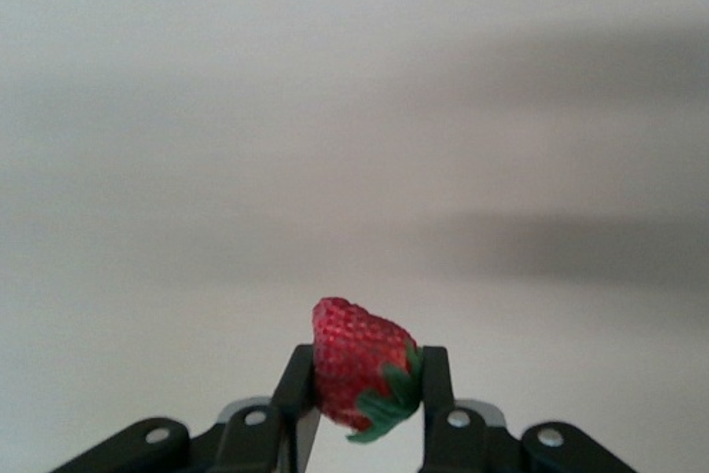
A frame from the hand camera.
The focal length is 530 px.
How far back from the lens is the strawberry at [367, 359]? 14.2 centimetres or so.
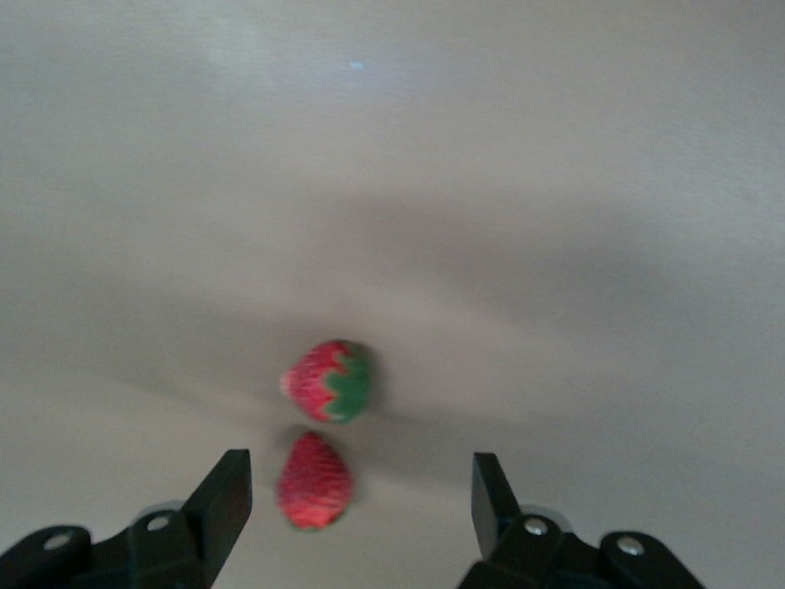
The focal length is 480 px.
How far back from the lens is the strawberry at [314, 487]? 19.4 centimetres or so.
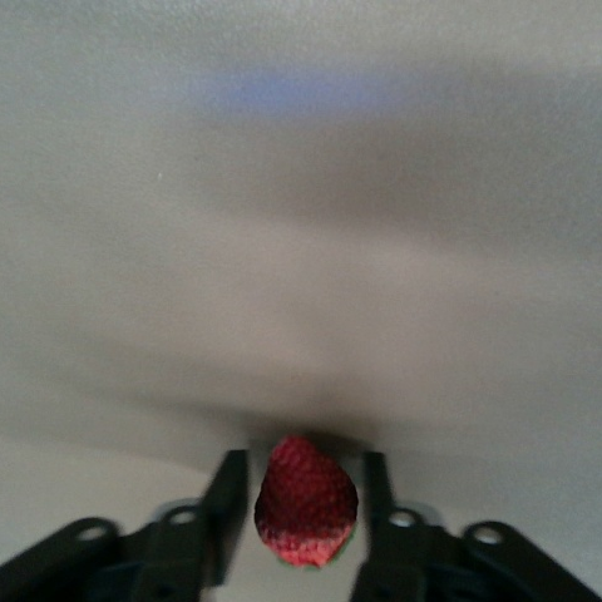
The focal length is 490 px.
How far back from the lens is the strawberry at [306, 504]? 13.8 centimetres or so.
